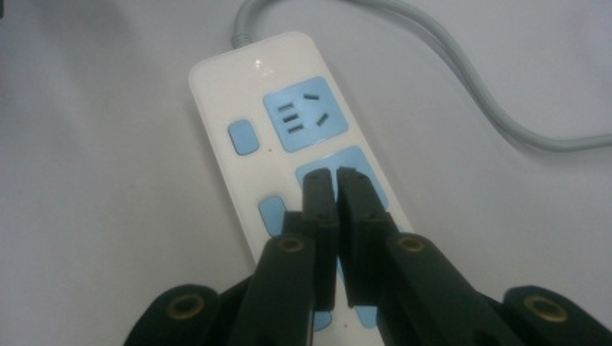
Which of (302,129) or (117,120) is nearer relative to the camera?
(302,129)

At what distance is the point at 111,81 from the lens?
0.189 meters

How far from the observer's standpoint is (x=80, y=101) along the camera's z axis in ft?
0.606

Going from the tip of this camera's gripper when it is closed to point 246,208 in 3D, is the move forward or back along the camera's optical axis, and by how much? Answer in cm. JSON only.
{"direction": "forward", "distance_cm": 3.0}

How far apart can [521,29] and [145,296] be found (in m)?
0.284

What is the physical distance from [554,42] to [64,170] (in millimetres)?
317

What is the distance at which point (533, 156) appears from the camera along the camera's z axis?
0.610 ft

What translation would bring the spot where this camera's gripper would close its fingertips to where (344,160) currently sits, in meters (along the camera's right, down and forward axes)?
(0.010, -0.012, 0.037)

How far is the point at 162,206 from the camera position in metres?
0.169

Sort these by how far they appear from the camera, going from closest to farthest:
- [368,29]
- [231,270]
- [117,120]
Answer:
[231,270] → [117,120] → [368,29]

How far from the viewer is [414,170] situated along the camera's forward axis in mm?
180

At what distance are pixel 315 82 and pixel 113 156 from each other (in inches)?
4.73

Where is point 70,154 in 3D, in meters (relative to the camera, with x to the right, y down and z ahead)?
(-0.132, -0.010, 0.175)

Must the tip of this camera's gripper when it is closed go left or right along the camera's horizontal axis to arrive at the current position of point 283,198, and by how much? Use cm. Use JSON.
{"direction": "left", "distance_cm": 1.9}

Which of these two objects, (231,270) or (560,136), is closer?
(231,270)

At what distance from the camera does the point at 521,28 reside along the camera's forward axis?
0.699 ft

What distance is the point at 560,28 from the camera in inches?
8.43

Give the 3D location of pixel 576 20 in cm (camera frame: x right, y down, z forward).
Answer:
(18.8, -10.6, 21.7)

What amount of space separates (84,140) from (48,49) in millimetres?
70

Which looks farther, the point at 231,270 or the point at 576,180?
the point at 576,180

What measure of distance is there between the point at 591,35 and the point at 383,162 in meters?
0.177

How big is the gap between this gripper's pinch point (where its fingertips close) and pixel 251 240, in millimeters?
48

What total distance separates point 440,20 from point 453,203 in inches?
4.99

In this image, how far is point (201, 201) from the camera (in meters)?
0.171

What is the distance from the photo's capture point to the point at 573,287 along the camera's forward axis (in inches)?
6.51

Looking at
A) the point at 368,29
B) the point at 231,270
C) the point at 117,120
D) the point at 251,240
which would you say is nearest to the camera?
the point at 251,240

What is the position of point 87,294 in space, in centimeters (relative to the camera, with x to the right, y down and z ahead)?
(-10.8, 6.1, 15.4)
